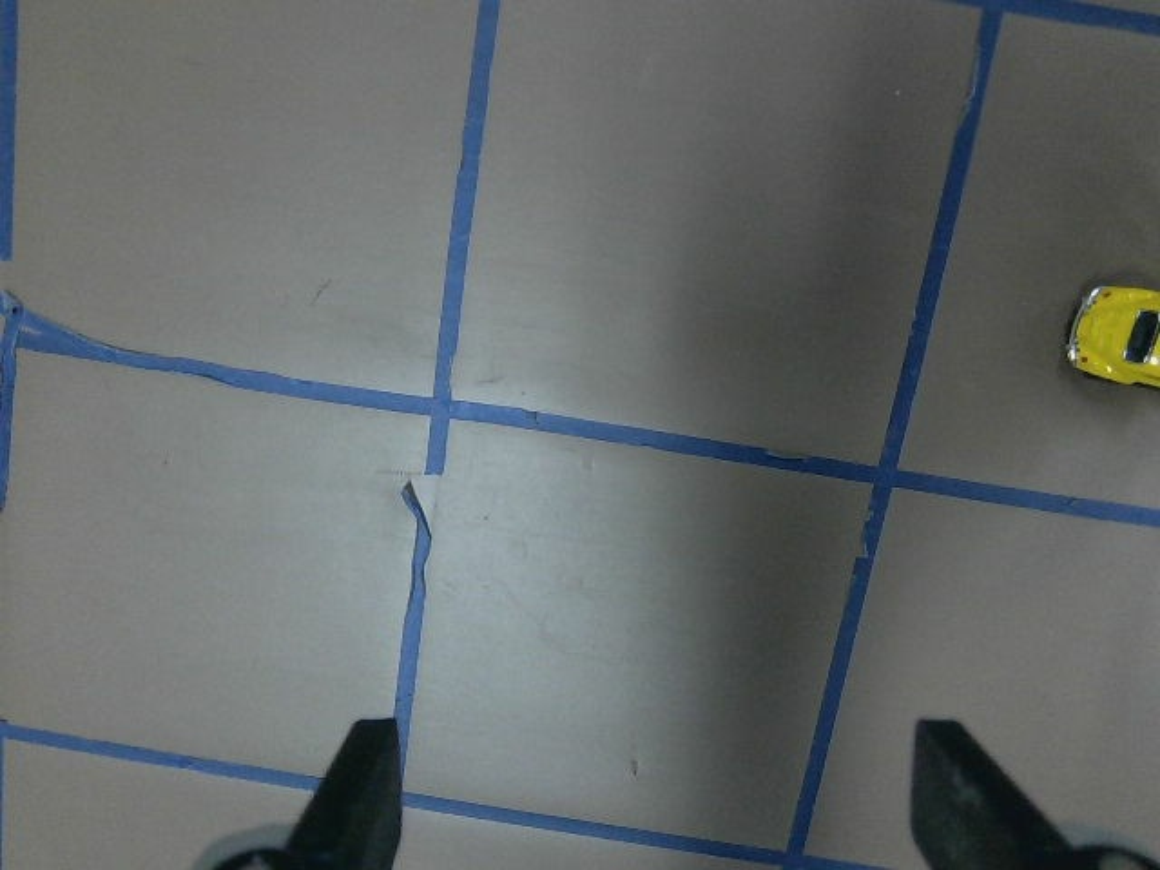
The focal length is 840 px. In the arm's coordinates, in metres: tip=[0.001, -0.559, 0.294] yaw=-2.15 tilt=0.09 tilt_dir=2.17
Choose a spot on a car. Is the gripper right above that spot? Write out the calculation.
Car: at (1113, 330)
Where the gripper would land: (628, 439)
Error right in the picture ≈ 0.237 m
Error up in the picture ≈ 0.058 m
Picture right, in the arm's axes = (cos(yaw), sin(yaw)) = (cos(-2.15), sin(-2.15)) = (-0.547, -0.837)
Picture up, in the arm's axes = (-sin(yaw), cos(yaw)) = (0.837, -0.547)
Move = error right · picture right + error up · picture up = 0.237 · (-0.547, -0.837) + 0.058 · (0.837, -0.547) = (-0.081, -0.230) m
Goal = tip + move = (0.001, -0.559) + (-0.081, -0.230) = (-0.080, -0.789) m
Length of the move = √((-0.081)² + (-0.230)²) = 0.244 m
Lined up (within 0.02 m)? 0.244 ≥ 0.02, so no
